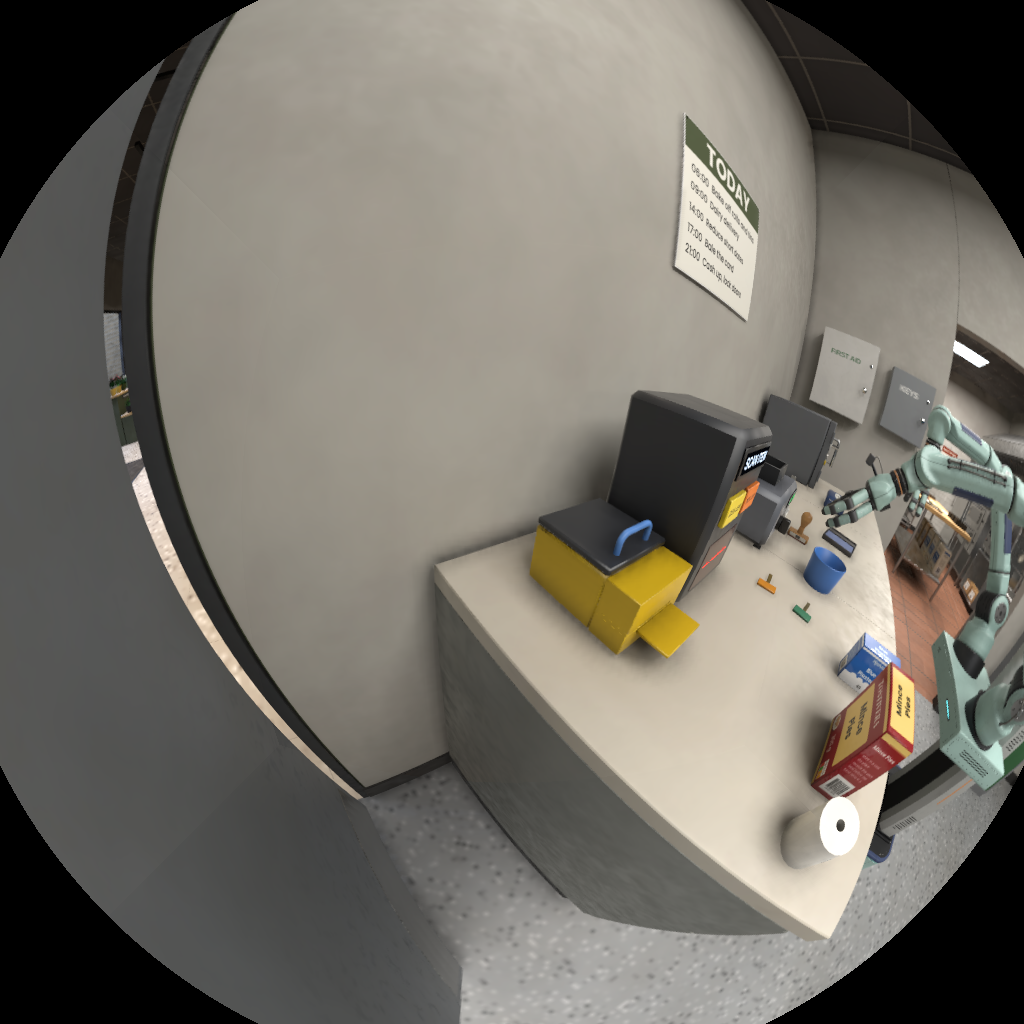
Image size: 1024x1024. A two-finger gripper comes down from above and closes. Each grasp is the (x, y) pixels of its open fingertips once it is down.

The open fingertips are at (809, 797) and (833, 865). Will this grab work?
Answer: Yes

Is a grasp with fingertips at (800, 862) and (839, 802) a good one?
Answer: No

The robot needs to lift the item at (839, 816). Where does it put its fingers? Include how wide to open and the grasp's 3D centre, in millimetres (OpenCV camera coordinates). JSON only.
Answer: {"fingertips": [[811, 800], [822, 870]], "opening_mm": 83, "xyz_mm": [288, 304, 120]}

